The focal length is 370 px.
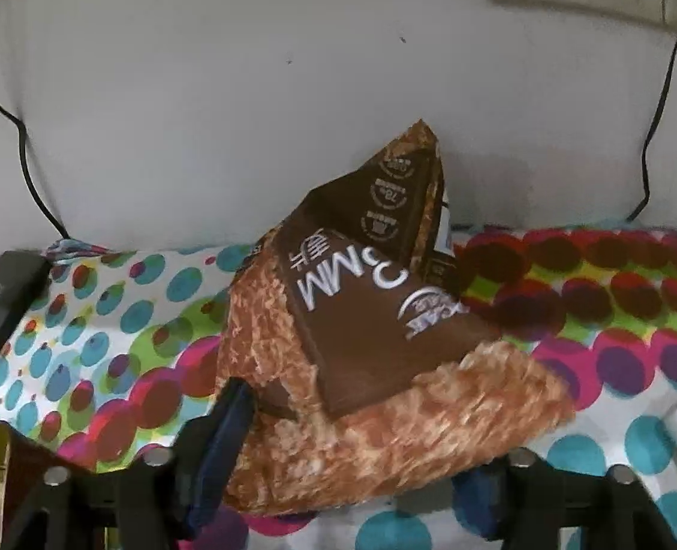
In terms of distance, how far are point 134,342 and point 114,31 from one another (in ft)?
0.548

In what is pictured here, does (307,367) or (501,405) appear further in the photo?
(307,367)

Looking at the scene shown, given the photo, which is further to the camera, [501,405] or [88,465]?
[88,465]

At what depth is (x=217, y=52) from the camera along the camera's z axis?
13.8cm

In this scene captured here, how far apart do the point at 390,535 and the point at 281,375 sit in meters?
0.065

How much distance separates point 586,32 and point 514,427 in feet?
0.507

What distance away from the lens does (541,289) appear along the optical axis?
15.0 cm

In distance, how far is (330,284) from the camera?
0.108 metres

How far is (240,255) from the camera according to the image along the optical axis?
208 mm

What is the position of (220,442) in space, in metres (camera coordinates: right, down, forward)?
(-0.030, 0.042, 0.082)

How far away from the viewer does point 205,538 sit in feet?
0.341

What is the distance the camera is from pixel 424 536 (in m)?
0.095

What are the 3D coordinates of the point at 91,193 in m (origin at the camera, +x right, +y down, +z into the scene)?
(-0.170, -0.057, 0.208)

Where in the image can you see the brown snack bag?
[382, 351]

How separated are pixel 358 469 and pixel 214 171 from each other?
0.165 meters

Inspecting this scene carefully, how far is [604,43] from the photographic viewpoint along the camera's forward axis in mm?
103

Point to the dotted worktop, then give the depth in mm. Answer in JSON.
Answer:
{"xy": [406, 537], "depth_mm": 96}

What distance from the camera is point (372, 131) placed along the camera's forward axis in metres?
0.160

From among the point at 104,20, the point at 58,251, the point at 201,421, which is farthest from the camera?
the point at 58,251
